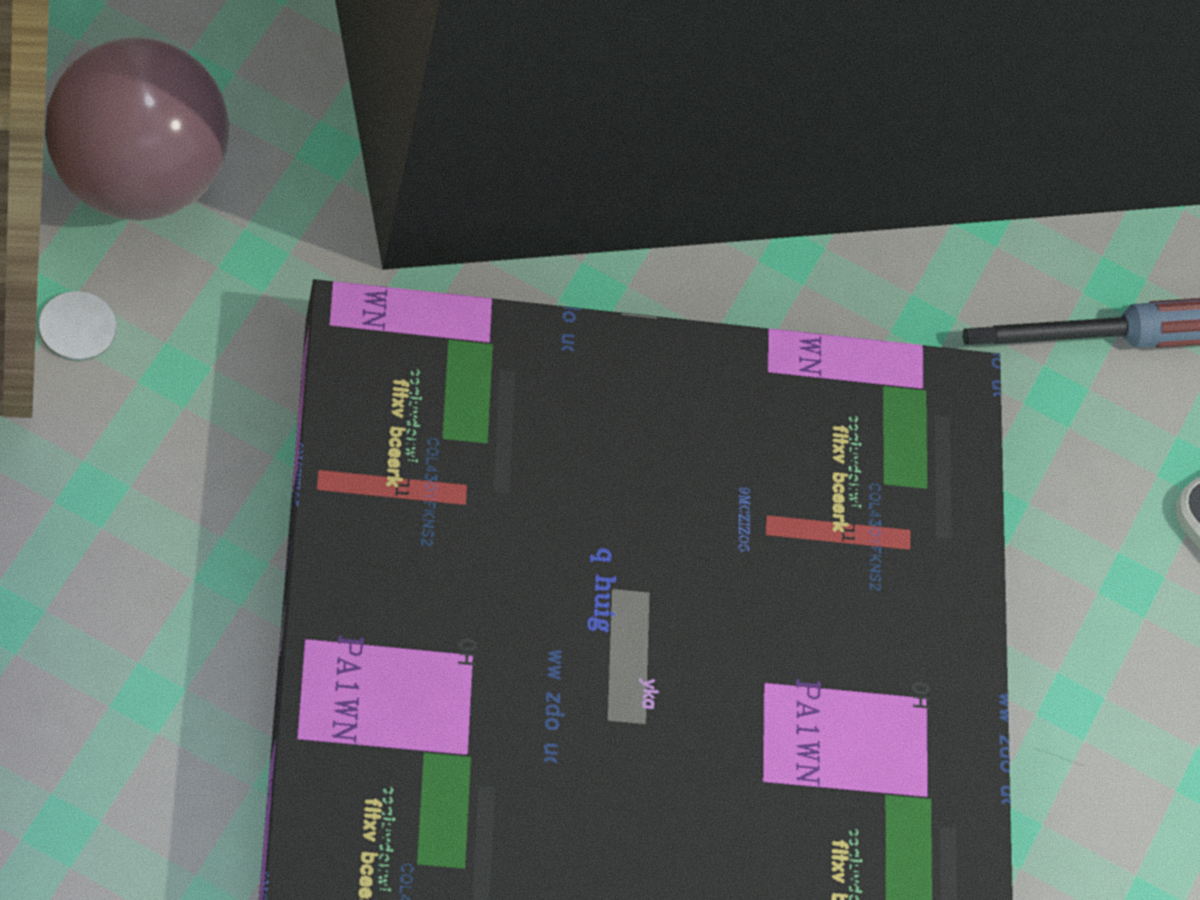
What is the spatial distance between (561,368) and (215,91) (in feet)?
0.448

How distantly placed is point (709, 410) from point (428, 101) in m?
0.134

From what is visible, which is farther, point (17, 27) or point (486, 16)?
point (486, 16)

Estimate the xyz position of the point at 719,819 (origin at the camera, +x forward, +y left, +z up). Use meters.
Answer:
(1.021, -0.035, -0.107)

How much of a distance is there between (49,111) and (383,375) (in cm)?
13.2

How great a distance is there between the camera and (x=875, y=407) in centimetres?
109.1

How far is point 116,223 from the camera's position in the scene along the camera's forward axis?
1108 millimetres

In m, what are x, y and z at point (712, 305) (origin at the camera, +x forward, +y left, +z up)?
(1.129, -0.036, 0.046)

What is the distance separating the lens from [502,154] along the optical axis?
1064 mm

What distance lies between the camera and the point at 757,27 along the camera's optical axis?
1.025m

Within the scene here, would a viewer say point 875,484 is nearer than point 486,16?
No

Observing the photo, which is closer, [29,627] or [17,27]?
[17,27]

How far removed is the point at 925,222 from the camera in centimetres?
115.3

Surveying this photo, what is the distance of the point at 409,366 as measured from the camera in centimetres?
107.1

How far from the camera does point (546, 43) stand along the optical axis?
101.2 centimetres

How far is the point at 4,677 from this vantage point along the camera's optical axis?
1033mm

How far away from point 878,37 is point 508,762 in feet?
0.788
